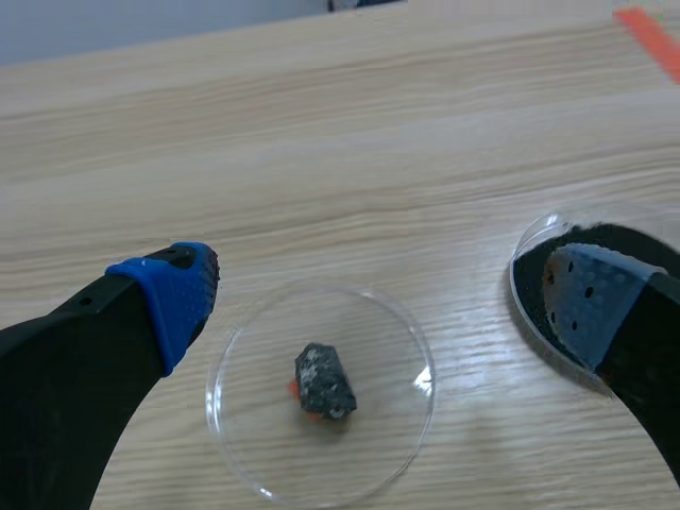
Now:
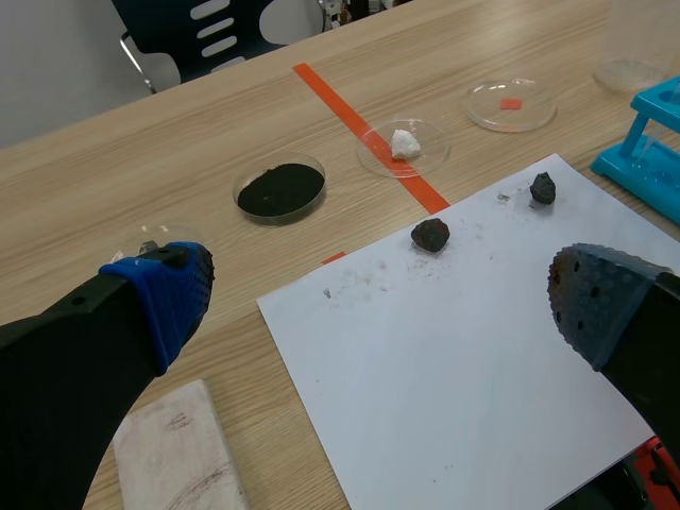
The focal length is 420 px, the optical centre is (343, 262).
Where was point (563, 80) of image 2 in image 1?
out of view
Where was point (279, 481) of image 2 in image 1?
out of view
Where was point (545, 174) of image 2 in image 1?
out of view
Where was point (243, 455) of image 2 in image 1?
out of view
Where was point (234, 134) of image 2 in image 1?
[498, 121]
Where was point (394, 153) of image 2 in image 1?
out of view
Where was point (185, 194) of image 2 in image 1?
[394, 228]
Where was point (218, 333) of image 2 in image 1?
out of view
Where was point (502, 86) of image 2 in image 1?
out of view
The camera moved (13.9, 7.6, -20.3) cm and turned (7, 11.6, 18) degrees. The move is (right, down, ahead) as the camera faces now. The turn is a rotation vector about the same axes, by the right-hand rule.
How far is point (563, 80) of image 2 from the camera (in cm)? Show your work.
Match in image 1: out of view, so can't triangulate
Depth by eye ≈ 45.6 cm
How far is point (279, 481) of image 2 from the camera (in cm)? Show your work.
Match in image 1: out of view, so can't triangulate
Depth by eye ≈ 24.4 cm
